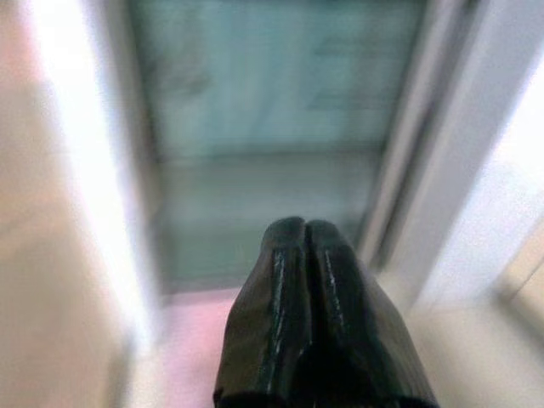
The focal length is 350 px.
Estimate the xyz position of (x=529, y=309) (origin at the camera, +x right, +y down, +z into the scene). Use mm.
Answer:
(602, 250, 805)

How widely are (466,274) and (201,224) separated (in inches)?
24.95

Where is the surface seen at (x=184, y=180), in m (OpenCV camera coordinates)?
(-0.199, -0.051, 0.775)

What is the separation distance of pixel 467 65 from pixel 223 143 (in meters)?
0.50

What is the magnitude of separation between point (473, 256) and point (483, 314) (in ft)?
0.75

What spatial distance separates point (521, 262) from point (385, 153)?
1.365 feet

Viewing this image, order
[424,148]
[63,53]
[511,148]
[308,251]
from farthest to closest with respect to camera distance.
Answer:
[424,148] > [511,148] > [63,53] > [308,251]

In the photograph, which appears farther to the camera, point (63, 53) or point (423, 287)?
point (423, 287)

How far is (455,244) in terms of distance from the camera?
2.377 feet

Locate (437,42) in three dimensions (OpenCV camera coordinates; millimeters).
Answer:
(303, -299, 635)

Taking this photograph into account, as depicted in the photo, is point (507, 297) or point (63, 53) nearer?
point (63, 53)

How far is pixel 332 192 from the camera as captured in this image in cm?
82.7

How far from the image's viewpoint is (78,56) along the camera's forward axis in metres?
0.43

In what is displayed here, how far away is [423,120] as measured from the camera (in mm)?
728

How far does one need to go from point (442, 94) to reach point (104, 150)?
0.62 metres

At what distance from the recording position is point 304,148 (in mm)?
788

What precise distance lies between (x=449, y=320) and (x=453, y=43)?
645 millimetres

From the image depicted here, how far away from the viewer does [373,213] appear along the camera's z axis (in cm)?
82.7

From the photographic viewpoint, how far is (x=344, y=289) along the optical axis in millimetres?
64

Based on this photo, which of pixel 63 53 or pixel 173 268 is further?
pixel 173 268

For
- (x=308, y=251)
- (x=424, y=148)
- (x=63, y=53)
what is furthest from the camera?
(x=424, y=148)

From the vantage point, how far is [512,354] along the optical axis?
2.660ft

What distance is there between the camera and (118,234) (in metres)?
0.61
